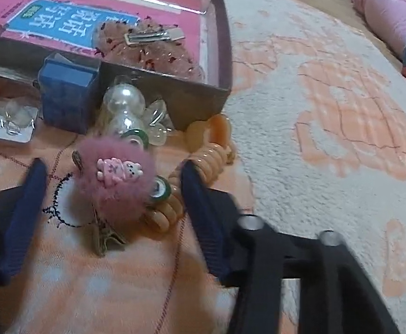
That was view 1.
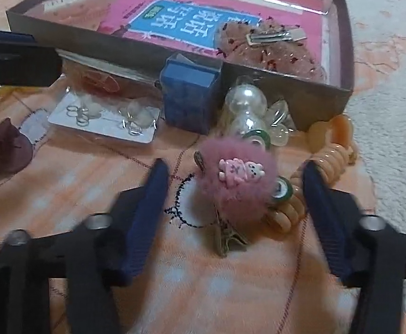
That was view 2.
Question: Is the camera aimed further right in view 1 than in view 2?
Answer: yes

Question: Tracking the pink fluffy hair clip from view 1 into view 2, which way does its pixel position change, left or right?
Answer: right

